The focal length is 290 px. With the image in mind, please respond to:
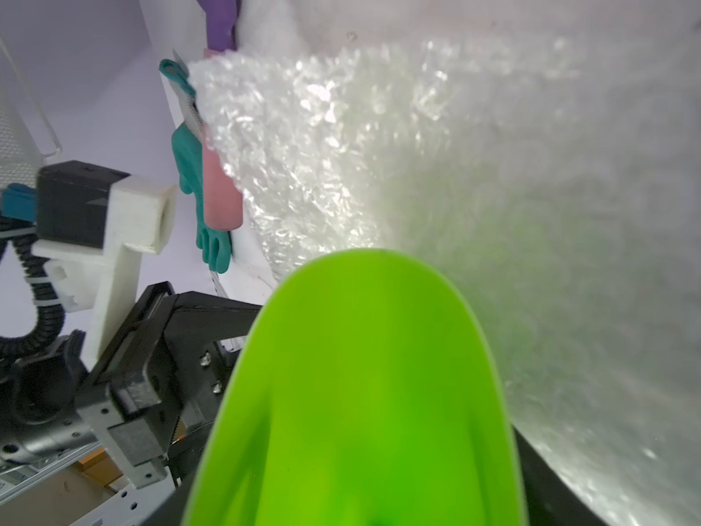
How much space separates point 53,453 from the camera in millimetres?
175

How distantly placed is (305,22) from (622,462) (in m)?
0.16

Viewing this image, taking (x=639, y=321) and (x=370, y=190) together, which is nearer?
(x=639, y=321)

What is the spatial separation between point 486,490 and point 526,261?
0.163 feet

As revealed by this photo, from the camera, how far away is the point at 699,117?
0.04 metres

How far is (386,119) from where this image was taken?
85 mm

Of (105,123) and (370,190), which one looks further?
(105,123)

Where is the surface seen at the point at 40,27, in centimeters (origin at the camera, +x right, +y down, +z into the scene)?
(-31.5, -22.4, 31.5)

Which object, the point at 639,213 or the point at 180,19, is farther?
the point at 180,19

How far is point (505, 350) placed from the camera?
0.09 m

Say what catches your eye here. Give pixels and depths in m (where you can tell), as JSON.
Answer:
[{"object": "wrap", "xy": [339, 136], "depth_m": 0.100}, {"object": "green bowl", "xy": [362, 387]}]

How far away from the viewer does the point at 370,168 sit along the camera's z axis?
0.10 m

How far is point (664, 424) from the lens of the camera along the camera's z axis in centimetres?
6.3

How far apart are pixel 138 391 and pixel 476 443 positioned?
160 mm

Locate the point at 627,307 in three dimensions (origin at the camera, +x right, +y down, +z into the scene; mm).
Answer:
(60, 9, 60)

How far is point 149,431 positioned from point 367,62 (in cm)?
18.8

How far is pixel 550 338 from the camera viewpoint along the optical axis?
7.8 cm

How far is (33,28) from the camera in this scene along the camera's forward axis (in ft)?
1.03
